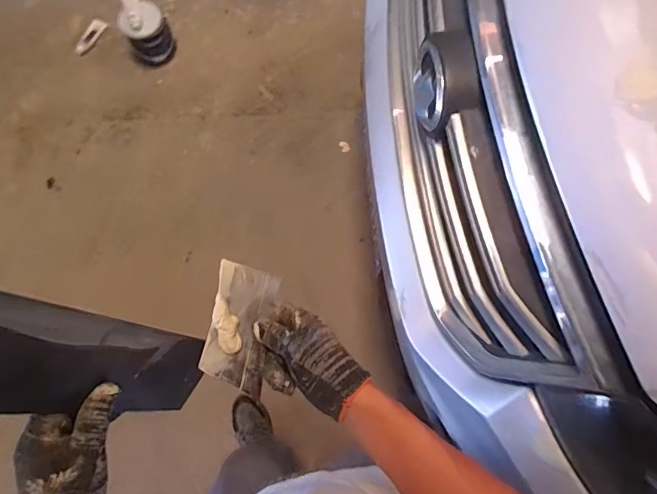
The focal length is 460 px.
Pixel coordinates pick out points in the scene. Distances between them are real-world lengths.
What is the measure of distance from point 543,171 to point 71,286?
4.096 ft

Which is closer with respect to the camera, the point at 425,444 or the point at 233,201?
the point at 425,444

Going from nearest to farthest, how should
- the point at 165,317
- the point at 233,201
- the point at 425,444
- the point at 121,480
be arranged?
the point at 425,444, the point at 121,480, the point at 165,317, the point at 233,201

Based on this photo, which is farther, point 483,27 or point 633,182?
point 483,27

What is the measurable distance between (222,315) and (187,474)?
954 millimetres

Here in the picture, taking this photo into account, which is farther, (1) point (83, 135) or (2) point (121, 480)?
(1) point (83, 135)

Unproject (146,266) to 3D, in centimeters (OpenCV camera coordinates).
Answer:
(-55.4, 6.0, 137.8)

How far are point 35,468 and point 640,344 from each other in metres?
0.575

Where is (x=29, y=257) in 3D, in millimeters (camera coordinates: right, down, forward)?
(-873, 32, 1315)

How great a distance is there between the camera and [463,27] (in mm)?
676

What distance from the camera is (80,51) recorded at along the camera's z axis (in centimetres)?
157.1

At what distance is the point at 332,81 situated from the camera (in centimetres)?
164.7

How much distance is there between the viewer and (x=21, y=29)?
4.870 feet

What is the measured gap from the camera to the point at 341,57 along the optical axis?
5.391 ft

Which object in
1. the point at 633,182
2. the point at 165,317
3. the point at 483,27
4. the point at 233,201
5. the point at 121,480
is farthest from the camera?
the point at 233,201

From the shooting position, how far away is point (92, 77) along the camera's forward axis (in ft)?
5.128

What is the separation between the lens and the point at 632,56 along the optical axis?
520 millimetres

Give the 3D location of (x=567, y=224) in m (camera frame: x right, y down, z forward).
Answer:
(0.286, -0.027, 0.557)

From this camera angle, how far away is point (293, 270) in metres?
1.482

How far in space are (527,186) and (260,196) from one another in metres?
1.073

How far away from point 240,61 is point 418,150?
3.652ft

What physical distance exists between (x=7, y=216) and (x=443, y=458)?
57.03 inches

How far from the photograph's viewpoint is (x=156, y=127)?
156.9 cm
